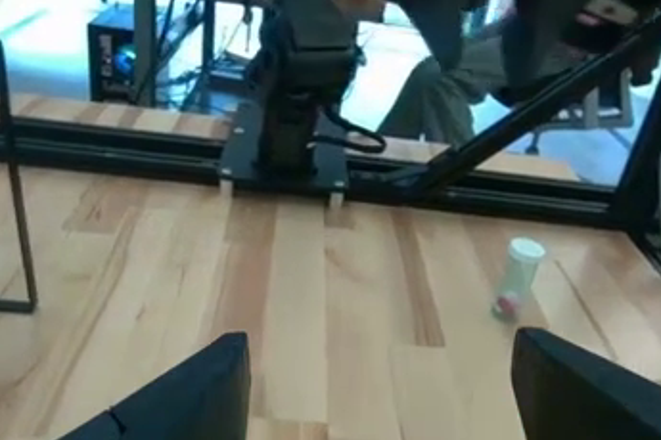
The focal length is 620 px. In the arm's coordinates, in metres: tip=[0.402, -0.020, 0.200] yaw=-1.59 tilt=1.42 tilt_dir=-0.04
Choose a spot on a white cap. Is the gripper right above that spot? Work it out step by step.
White cap: at (529, 251)
Spot straight below the gripper: below the image
Offset right in the image ≈ 0.163 m
Offset up in the image ≈ 0.323 m
Image right, in the arm's axes = (cos(yaw), sin(yaw)) = (cos(-1.59), sin(-1.59)) = (-0.019, -1.000)
Image up, in the arm's axes = (-sin(yaw), cos(yaw)) = (1.000, -0.019)
Move = offset right × image right + offset up × image up = 0.163 × (-0.019, -1.000) + 0.323 × (1.000, -0.019) = (0.320, -0.169) m
Goal = tip + move = (0.402, -0.020) + (0.320, -0.169) = (0.722, -0.189) m
Length of the move = √(0.320² + (-0.169)²) = 0.362 m
Lined up (within 0.02 m)? 0.362 ≥ 0.02, so no
